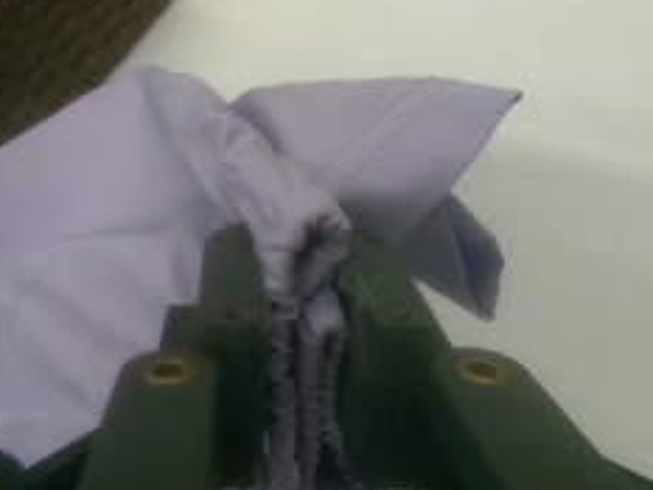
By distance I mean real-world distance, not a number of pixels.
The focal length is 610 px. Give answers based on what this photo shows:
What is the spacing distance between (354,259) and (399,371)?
21mm

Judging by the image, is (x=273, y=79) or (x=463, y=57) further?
(x=273, y=79)

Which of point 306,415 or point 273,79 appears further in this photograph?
point 273,79

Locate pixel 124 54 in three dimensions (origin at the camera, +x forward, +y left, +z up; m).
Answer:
(0.363, 0.126, 0.119)

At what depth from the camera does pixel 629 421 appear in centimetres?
19.9

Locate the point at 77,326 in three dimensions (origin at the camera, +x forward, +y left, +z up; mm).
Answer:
(137, 59, -19)

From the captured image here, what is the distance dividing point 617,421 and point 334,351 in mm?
144

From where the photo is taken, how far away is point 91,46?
0.343 metres

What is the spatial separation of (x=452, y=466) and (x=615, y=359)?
16.2cm

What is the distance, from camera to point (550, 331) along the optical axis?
0.714 feet

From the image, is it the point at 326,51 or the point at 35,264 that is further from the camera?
the point at 326,51

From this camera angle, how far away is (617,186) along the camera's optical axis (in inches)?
9.38

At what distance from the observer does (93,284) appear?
0.474ft

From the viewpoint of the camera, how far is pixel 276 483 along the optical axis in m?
0.092

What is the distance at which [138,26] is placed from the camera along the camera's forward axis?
365mm

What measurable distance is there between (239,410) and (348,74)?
9.90 inches

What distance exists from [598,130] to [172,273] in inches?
7.34

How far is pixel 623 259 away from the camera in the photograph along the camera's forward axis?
0.224m

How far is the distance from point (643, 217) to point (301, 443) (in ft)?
0.595

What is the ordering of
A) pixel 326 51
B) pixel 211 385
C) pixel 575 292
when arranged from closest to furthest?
pixel 211 385, pixel 575 292, pixel 326 51

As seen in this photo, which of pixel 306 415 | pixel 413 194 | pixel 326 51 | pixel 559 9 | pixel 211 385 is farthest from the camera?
pixel 326 51

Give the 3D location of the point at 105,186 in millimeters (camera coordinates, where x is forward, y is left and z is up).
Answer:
(162, 62, 16)

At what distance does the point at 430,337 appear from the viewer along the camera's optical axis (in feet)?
0.264
